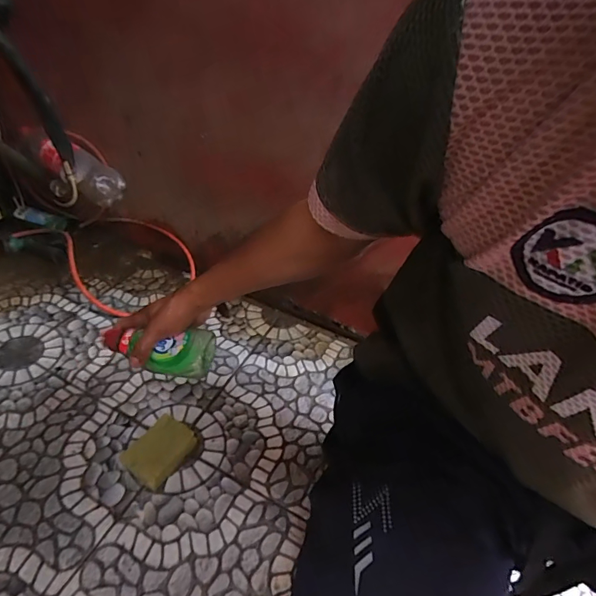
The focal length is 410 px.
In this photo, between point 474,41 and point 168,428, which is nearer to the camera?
point 474,41

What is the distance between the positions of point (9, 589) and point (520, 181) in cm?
74.1

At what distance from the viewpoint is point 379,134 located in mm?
229

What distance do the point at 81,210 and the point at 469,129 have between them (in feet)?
3.83

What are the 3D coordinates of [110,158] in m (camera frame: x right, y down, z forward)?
(-0.466, -0.344, 0.996)

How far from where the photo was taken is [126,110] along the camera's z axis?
91.8cm

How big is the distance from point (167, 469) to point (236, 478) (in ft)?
0.38

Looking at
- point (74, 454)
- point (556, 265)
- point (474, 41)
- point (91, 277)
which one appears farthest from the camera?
point (91, 277)

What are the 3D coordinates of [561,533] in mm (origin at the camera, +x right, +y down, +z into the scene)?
(229, 207, 377)

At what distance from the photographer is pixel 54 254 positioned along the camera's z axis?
1.06m

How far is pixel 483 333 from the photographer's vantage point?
0.860 feet

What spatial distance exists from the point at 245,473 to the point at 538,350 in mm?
577

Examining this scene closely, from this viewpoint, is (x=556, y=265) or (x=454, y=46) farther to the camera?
(x=556, y=265)

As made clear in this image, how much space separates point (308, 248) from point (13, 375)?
682mm

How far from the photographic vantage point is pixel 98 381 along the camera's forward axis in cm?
79.6

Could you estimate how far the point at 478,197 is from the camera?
0.20 meters

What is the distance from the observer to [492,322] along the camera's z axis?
24.6cm

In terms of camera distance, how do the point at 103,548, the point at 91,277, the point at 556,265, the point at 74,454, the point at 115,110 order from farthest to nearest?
the point at 91,277, the point at 115,110, the point at 74,454, the point at 103,548, the point at 556,265

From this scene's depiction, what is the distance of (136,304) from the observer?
38.57 inches

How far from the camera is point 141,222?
1.07 m

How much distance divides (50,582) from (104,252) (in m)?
0.77

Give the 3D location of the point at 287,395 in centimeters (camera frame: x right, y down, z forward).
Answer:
(-2.5, 19.5, 83.2)

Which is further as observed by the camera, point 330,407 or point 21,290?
point 21,290
